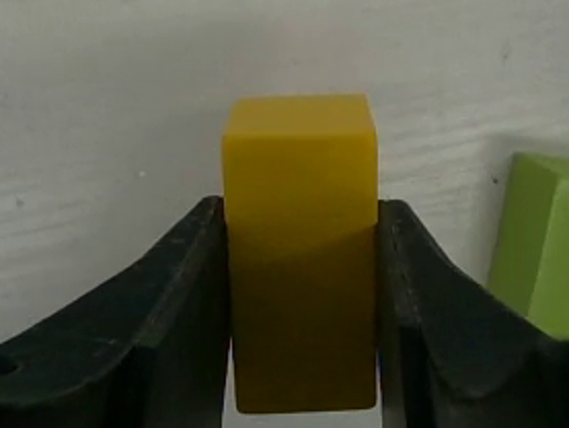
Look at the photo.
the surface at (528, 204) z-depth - 7.3 in
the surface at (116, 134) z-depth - 7.4 in
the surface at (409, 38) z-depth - 7.3 in
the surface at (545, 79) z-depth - 7.5 in
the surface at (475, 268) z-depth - 8.0 in
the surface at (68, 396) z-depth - 2.3 in
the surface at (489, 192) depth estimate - 7.8 in
